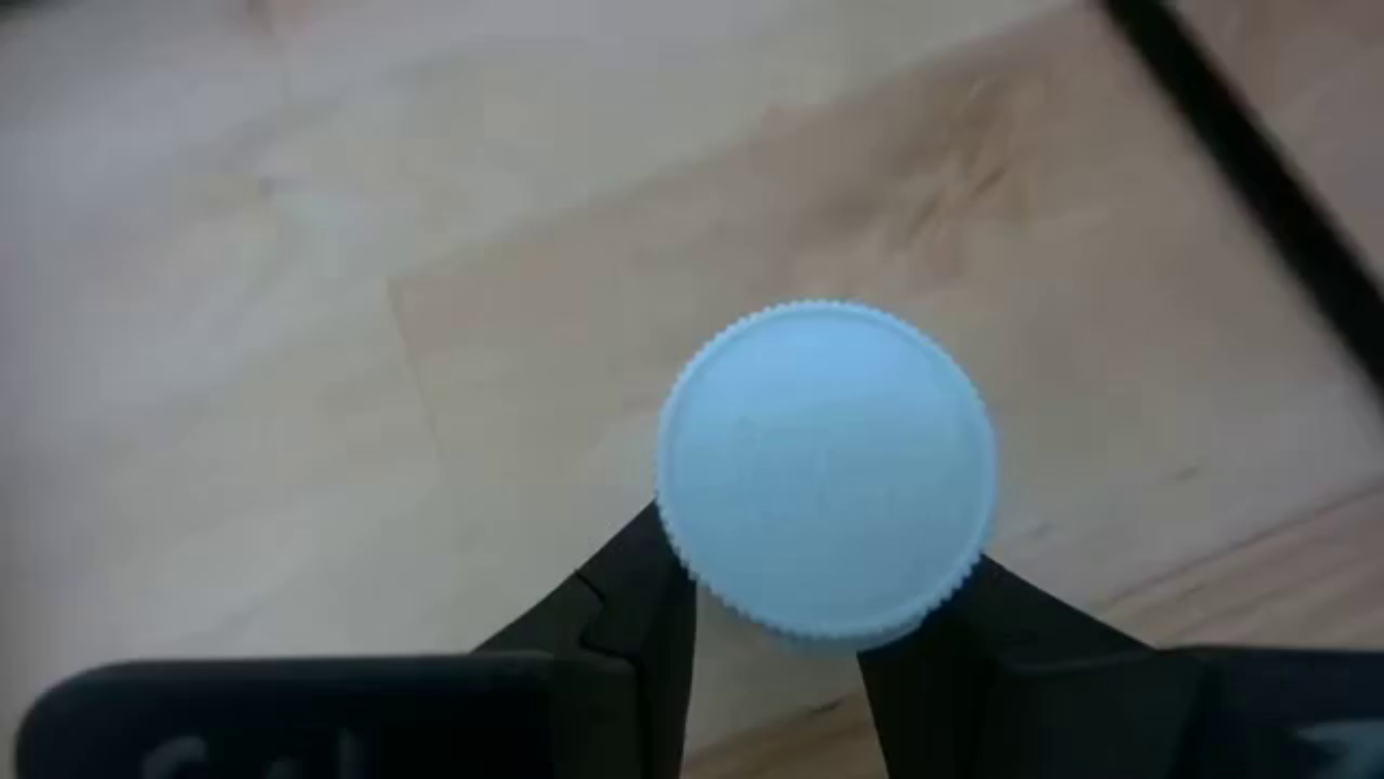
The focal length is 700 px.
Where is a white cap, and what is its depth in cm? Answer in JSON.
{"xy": [824, 425], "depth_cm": 6.1}
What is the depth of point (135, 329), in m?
0.129
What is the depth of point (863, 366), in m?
0.063
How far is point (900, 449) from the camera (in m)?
0.061
